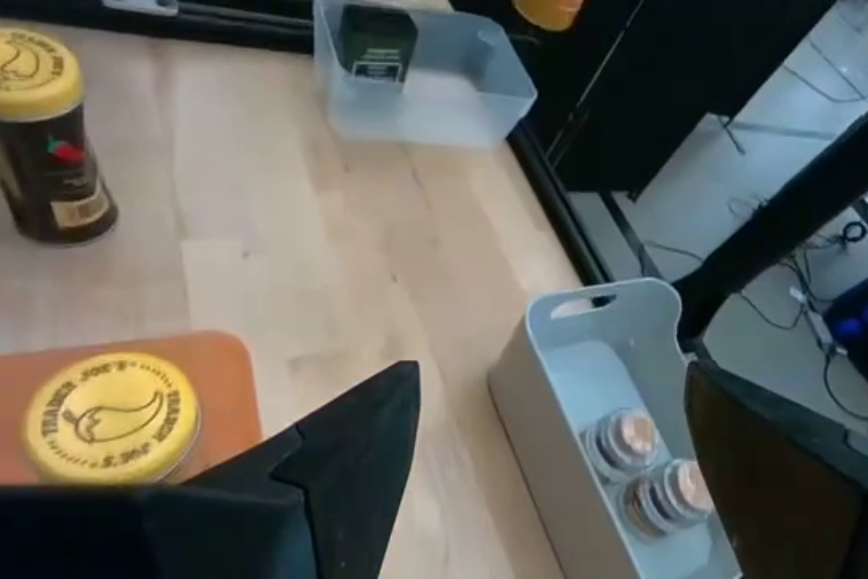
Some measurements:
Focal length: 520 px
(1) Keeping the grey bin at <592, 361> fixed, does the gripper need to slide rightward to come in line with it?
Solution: Yes
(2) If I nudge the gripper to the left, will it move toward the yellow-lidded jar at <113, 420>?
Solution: Yes
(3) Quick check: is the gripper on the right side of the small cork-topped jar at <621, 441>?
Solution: No
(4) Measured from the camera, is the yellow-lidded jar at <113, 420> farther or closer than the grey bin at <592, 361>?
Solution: Closer
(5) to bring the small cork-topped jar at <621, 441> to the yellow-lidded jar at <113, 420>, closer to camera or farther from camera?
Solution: Closer
